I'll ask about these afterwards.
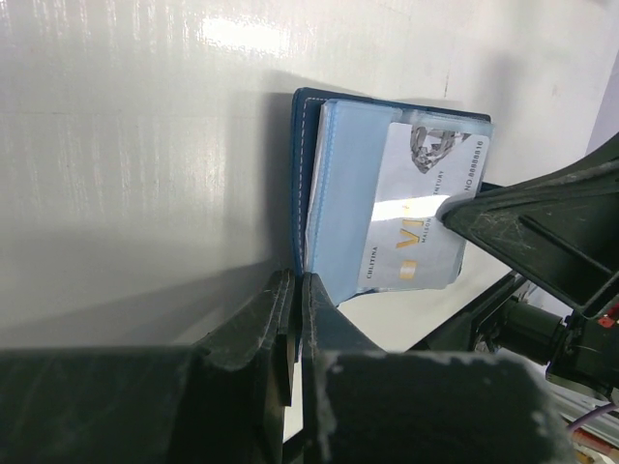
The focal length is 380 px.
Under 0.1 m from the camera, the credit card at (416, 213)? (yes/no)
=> no
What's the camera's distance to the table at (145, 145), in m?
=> The table at (145, 145) sits about 0.105 m away.
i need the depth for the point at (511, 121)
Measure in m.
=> 0.309 m, roughly.
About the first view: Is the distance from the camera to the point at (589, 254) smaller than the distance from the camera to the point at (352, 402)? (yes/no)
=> no
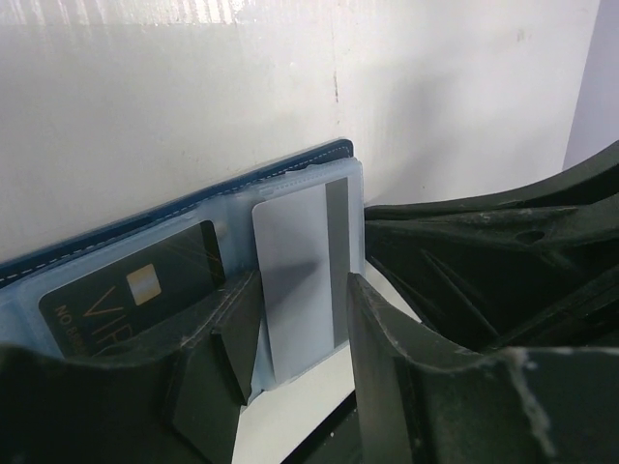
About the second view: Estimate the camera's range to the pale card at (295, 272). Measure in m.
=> It's roughly 0.156 m from the lens.
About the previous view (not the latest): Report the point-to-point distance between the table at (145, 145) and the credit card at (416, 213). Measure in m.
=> Roughly 0.125 m.
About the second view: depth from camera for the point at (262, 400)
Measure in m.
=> 0.183 m from the camera.
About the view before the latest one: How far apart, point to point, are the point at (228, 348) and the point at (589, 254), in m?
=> Approximately 0.194 m.
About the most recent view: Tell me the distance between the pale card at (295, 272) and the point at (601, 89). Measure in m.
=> I'd say 0.594 m.
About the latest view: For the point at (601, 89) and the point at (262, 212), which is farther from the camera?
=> the point at (601, 89)
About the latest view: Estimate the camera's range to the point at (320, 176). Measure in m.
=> Roughly 0.155 m.
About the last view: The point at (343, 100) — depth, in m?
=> That's 0.170 m.
